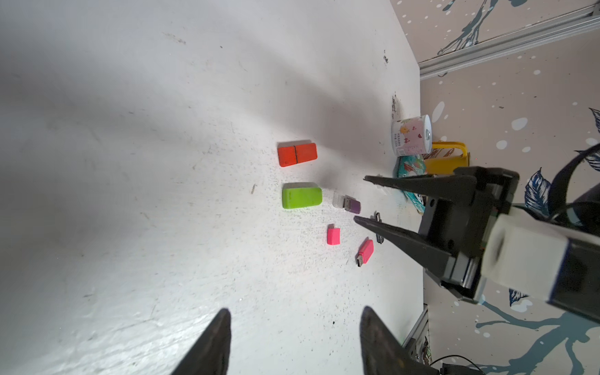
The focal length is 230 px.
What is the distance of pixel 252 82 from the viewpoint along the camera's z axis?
190 mm

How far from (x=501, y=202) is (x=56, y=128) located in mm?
271

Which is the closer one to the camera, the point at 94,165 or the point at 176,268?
the point at 94,165

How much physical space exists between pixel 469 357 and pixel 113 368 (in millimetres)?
887

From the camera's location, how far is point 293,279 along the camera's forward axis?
22.4cm

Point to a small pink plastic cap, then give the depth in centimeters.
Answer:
(332,236), 27.4 centimeters

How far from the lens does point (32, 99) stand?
0.305 feet

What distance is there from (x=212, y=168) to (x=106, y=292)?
8.5 cm

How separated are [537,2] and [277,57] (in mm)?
755

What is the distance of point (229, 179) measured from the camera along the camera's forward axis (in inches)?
6.66

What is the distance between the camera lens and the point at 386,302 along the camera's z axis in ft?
1.431

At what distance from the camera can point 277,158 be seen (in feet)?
0.693

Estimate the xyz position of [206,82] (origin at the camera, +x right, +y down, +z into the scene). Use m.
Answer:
(-0.064, -0.068, 0.156)

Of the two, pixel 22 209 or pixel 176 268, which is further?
pixel 176 268

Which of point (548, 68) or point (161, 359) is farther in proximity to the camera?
point (548, 68)

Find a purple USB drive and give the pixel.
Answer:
(354,207)

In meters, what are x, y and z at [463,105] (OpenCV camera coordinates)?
(0.507, -0.239, 0.726)

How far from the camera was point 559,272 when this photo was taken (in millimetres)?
106

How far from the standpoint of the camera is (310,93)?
0.258m
